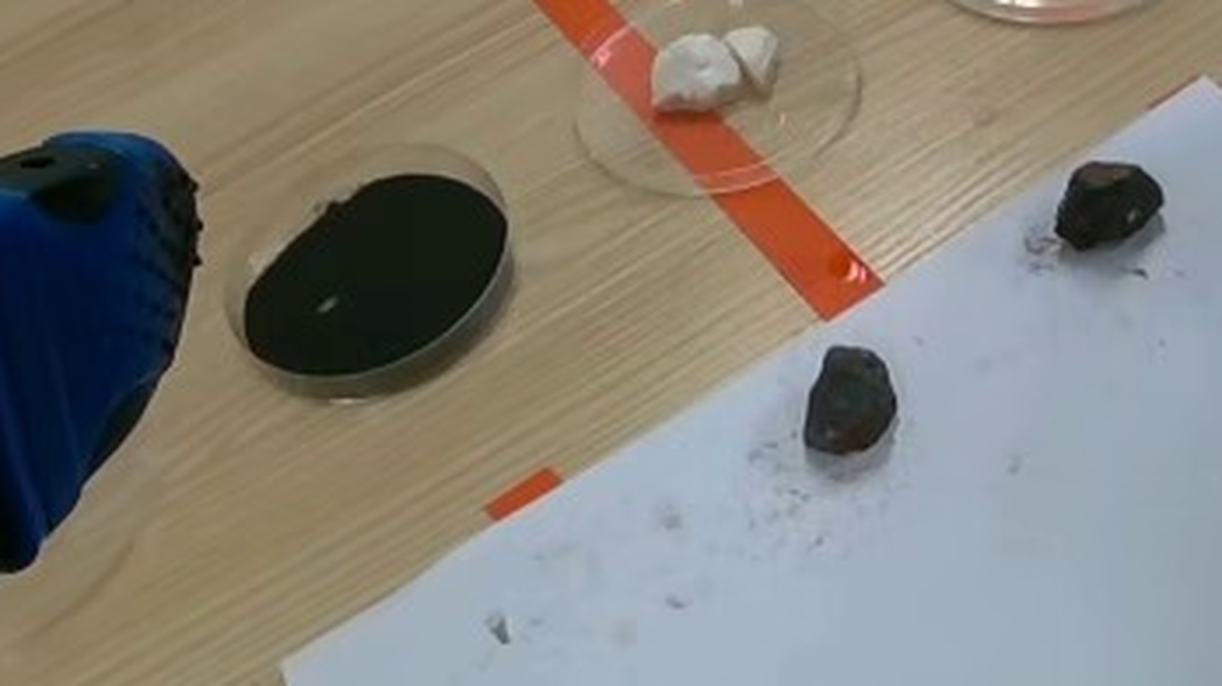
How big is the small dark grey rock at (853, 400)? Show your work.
True span ≈ 2.7 cm
Opposite edges: (839, 457), (865, 352)
Span in the image = √((865 − 839)² + (457 − 352)²) = 108 px
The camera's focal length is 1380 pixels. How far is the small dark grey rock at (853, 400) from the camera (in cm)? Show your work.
Depth = focal length × true span / span in the image = 1380 × 2.7 / 108 = 34.5 cm
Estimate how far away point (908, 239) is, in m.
0.39
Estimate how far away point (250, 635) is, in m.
0.35
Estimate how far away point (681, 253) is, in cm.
40.2
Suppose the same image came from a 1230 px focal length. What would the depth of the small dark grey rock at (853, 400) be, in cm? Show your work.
Depth = focal length × true span / span in the image = 1230 × 2.7 / 108 = 30.8 cm
